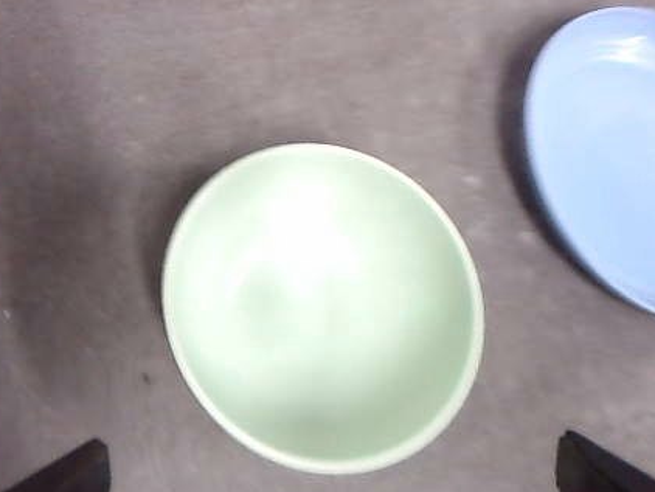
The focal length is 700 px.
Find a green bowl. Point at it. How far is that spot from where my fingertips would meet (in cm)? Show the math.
Where the fingertips would meet: at (341, 455), depth ~ 12.3 cm
Green bowl: at (322, 300), depth ~ 34.1 cm
Ahead = object depth - fingertip depth = 34.1 - 12.3 = 21.8 cm
Right of the fingertips ~ -0.8 cm
Down from the fingertips ~ -2.3 cm
Total distance = sqrt(ahead**2 + right**2 + down**2) = sqrt(21.8**2 + (-0.8)**2 + (-2.3)**2) = 21.9 cm
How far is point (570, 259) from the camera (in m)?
0.40
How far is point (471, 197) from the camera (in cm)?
39.1
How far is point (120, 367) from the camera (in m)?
0.31
